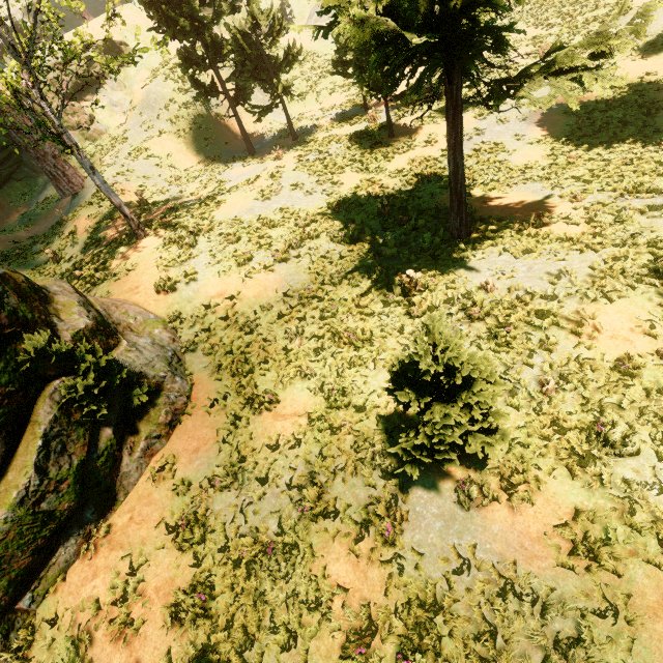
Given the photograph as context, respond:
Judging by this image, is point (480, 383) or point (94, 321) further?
point (94, 321)

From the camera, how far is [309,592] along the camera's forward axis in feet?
18.5

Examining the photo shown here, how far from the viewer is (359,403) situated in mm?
7742

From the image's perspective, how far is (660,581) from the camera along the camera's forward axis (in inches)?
178

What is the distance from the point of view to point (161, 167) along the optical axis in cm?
2303

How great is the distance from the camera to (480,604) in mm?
4910

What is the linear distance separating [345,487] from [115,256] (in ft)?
42.6

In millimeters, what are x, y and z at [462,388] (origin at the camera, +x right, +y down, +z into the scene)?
(1790, 785, 4527)

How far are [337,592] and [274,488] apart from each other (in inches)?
88.8

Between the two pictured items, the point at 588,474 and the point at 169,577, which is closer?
the point at 588,474

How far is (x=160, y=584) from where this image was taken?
20.7ft

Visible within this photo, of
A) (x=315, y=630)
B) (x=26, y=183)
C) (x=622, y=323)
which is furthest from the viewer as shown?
(x=26, y=183)

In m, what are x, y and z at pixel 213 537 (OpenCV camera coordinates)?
(-2.37, 4.14, 6.67)

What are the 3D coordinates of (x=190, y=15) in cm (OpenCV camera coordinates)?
(-745, -1668, 1747)

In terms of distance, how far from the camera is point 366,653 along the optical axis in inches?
193

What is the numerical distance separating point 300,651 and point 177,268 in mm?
11006

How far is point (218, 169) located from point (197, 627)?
23.0 meters

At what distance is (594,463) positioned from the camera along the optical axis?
5551mm

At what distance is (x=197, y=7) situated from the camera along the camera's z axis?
56.4 feet

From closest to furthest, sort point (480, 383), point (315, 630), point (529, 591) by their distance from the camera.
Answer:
point (480, 383), point (529, 591), point (315, 630)

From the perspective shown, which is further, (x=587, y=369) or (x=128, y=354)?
(x=128, y=354)

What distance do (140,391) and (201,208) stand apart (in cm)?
962

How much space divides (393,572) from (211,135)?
28374 mm
